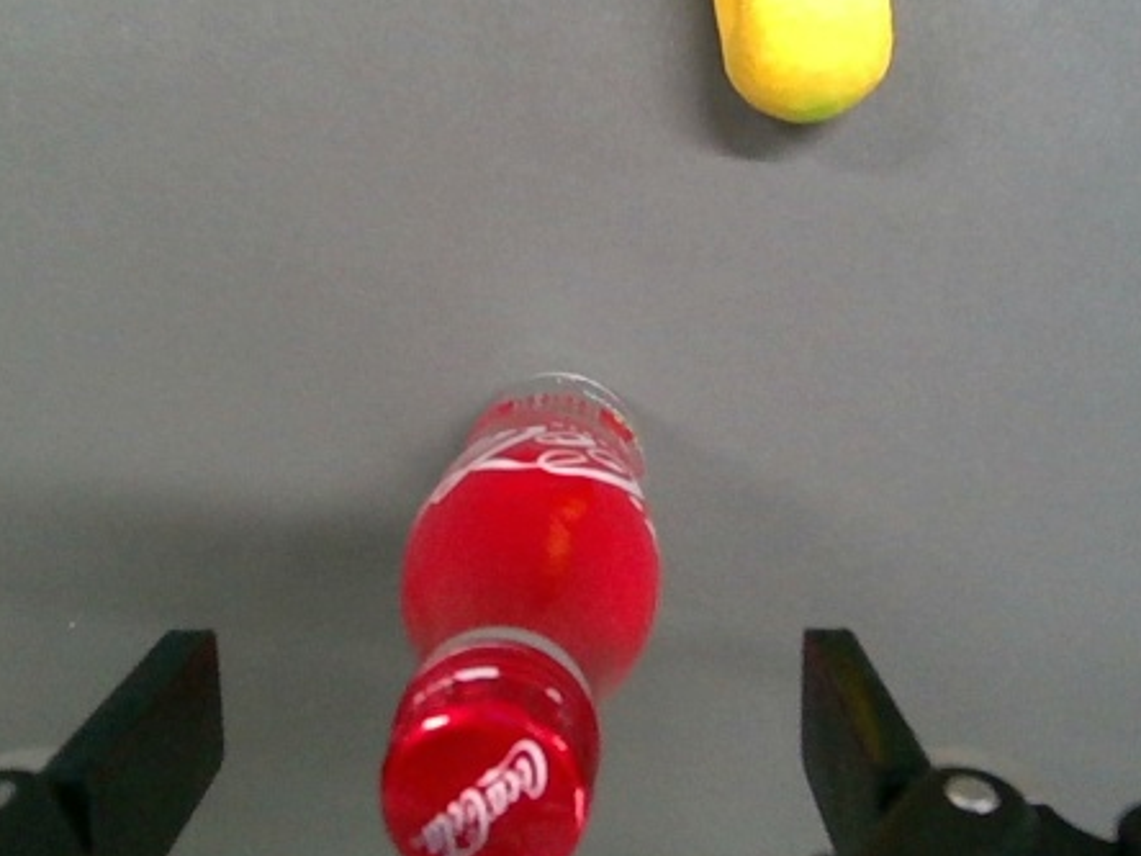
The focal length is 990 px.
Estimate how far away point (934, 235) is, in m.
0.30
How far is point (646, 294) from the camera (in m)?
0.30
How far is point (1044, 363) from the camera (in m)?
0.31
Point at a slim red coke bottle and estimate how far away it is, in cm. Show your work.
Location: (530, 577)
Edge pixels: (408, 623), (641, 648)
Size in the image = √((641 − 408)² + (648 − 623)²) = 234 px
Physical size ≈ 4.1 cm
Depth = focal length × physical size / size in the image = 990 × 4.1 / 234 = 17.3 cm
